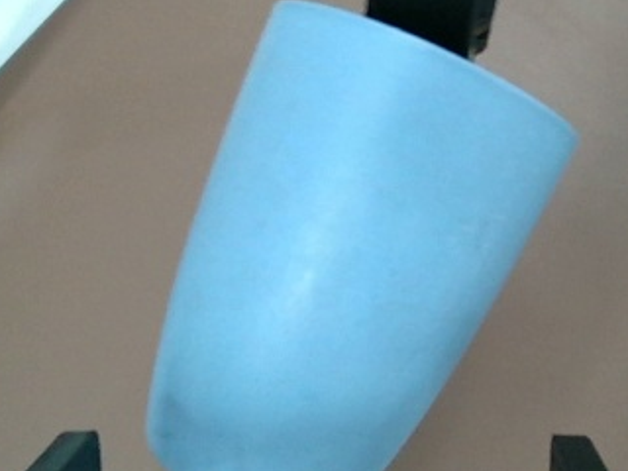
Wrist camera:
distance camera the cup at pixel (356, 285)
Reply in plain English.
The camera is 6.5 in from the cup at pixel (356, 285).
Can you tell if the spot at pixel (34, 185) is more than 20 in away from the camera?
yes
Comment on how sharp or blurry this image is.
The image is soft and slightly blurry, with little fine detail.
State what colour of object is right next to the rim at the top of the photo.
A black object
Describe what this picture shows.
A light blue plastic cup is tilted in front of a plain brownish surface, with a black object at its rim and dark gripper tips at the bottom corners.
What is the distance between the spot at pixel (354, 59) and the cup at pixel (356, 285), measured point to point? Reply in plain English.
Roughly 1.9 in.
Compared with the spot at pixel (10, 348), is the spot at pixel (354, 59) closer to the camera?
yes
